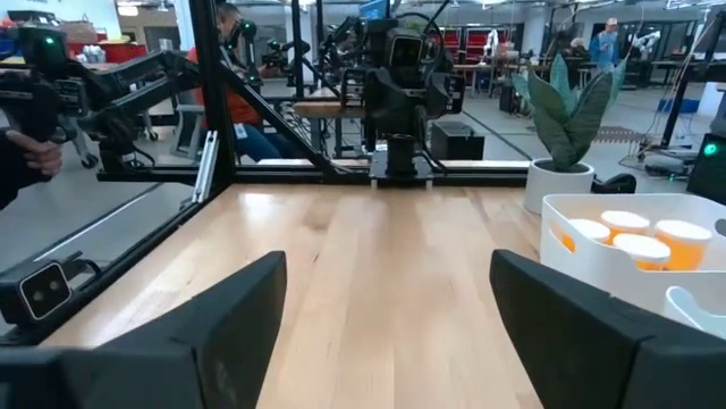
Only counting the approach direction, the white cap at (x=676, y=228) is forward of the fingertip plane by 10.2 inches.
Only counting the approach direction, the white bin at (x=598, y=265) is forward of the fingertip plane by 8.6 inches.
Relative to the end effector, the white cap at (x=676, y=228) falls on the right.
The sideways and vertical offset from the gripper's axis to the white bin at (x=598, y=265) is 8.7 inches right and 4.9 inches down.
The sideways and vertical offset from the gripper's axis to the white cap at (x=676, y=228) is 12.8 inches right and 4.1 inches down.
